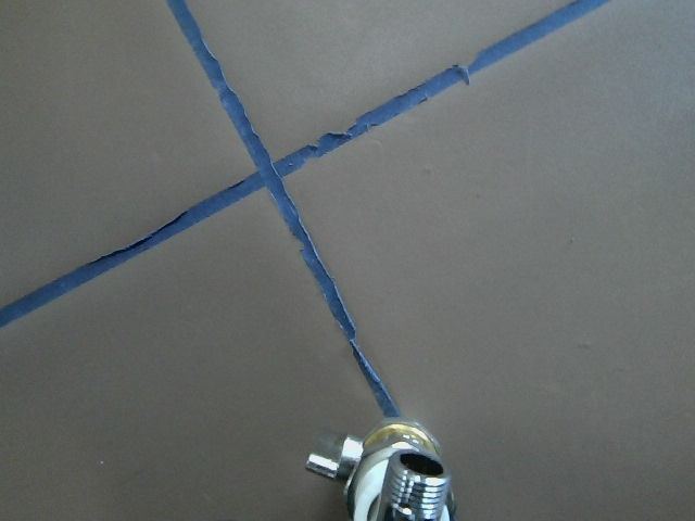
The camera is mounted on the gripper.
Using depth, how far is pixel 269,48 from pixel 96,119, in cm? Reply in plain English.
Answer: The direct distance between pixel 269,48 and pixel 96,119 works out to 11.4 centimetres.
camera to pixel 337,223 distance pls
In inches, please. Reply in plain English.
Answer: The distance between the lens and pixel 337,223 is 11.3 inches.
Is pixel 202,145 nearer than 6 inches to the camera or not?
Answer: No
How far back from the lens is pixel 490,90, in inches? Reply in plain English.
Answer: In this image, the depth of pixel 490,90 is roughly 11.4 inches.
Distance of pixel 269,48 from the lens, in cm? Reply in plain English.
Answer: The distance from the camera to pixel 269,48 is 30.2 centimetres.
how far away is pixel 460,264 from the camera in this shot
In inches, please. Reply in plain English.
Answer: The depth of pixel 460,264 is 11.0 inches.
